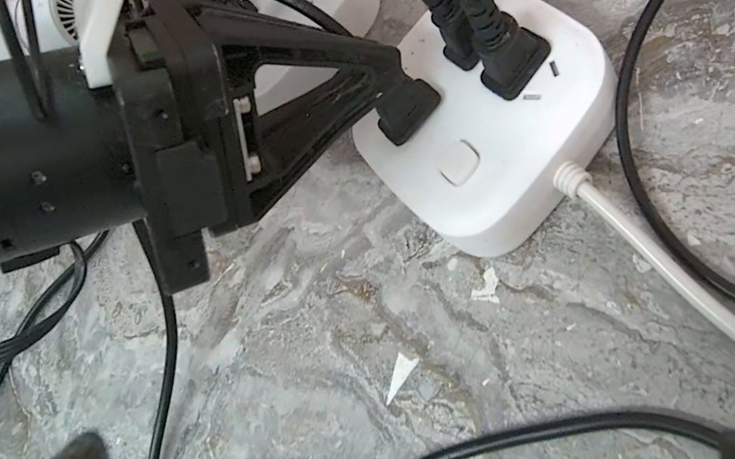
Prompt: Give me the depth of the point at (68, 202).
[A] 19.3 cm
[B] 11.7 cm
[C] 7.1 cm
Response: A

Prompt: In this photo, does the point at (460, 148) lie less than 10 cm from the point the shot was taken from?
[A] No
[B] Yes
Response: A

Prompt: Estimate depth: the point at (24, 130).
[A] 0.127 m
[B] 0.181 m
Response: B

